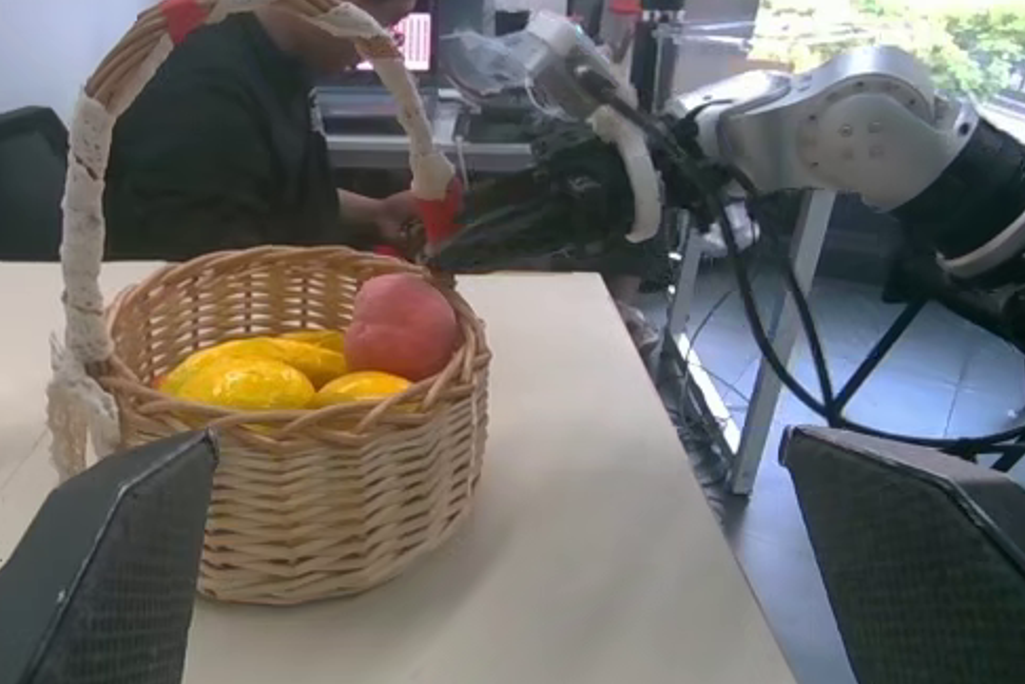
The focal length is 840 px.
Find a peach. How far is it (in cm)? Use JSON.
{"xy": [403, 324], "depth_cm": 39.6}
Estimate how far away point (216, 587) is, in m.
0.352
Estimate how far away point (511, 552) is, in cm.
40.0
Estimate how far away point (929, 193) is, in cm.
36.1
